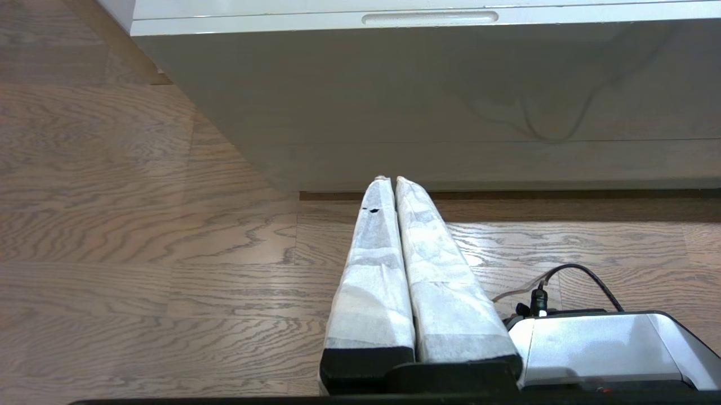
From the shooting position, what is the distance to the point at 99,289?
92.1 centimetres

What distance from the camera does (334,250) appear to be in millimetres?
899

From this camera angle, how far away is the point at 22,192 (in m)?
1.01

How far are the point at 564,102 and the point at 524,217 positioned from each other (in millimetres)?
487

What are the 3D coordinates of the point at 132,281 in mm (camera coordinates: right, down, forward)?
(-573, 185, 914)

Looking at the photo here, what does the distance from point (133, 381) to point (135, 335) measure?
0.337 ft

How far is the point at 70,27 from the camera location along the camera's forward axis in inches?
44.63

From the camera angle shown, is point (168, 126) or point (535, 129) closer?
point (535, 129)

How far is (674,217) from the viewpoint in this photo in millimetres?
853

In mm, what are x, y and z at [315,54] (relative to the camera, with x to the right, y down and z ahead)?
(-46, -153, 366)

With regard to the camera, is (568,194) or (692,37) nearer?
(692,37)

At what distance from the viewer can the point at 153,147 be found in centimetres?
99.9

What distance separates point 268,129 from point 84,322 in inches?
30.72

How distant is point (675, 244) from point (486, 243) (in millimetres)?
426

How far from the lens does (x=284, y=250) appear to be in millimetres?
905

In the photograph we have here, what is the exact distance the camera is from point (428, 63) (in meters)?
0.38

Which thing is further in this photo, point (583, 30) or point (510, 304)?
point (510, 304)

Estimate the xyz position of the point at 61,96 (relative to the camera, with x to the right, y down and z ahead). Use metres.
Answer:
(-0.878, -0.326, 1.070)

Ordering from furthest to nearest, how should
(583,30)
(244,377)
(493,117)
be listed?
1. (244,377)
2. (493,117)
3. (583,30)

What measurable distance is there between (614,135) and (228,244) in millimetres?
821

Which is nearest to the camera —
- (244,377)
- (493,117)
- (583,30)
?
(583,30)

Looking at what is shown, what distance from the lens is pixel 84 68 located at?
3.572ft

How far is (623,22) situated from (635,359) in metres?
0.54
